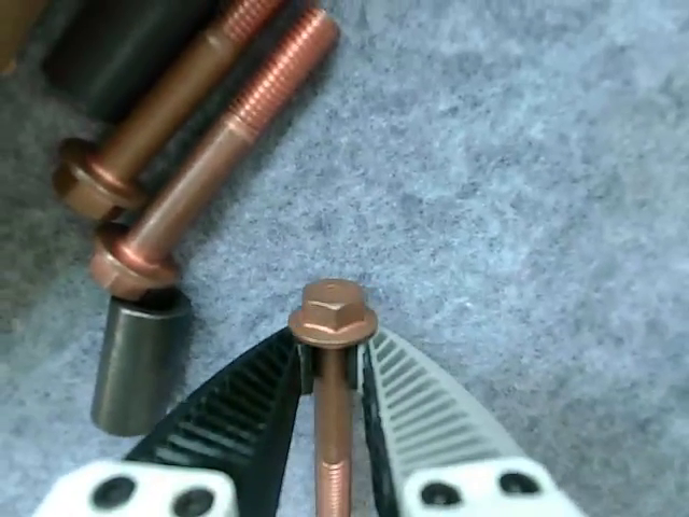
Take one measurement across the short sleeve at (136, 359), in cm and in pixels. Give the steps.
Physical size ≈ 1.8 cm
Endpoints: (100, 353), (180, 368)
Size in the image = sqrt((180 - 100)^2 + (368 - 353)^2) = 81 px
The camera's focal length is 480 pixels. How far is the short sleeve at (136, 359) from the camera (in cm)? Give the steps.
Distance = focal length * physical size / size in the image = 480 * 1.8 / 81 = 10.7 cm
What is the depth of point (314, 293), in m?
0.108
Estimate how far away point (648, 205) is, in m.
0.107
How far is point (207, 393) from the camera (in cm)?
9.5
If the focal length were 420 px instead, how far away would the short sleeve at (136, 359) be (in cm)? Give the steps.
Distance = focal length * physical size / size in the image = 420 * 1.8 / 81 = 9.3 cm
